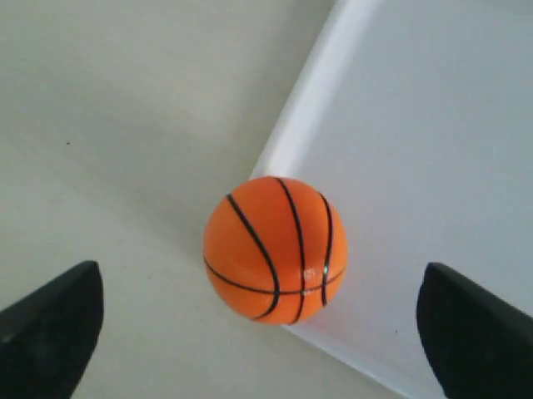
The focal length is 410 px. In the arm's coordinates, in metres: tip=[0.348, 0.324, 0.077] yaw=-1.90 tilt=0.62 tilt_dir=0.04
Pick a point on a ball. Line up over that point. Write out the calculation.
Ball: at (275, 250)
Going straight down, the gripper lands at: (279, 288)
Gap right in the picture ≈ 0.000 m
Gap up in the picture ≈ 0.014 m
Picture right, in the arm's axes = (cos(yaw), sin(yaw)) = (cos(-1.90), sin(-1.90)) = (-0.323, -0.946)
Picture up, in the arm's axes = (-sin(yaw), cos(yaw)) = (0.946, -0.323)
Move = gap right × picture right + gap up × picture up = 0.000 × (-0.323, -0.946) + 0.014 × (0.946, -0.323) = (0.013, -0.005) m
Goal = tip + move = (0.348, 0.324) + (0.013, -0.005) = (0.361, 0.319) m
Length of the move = √(0.013² + (-0.005)²) = 0.014 m
Lined up already (within 0.02 m)? 0.014 < 0.02, so yes
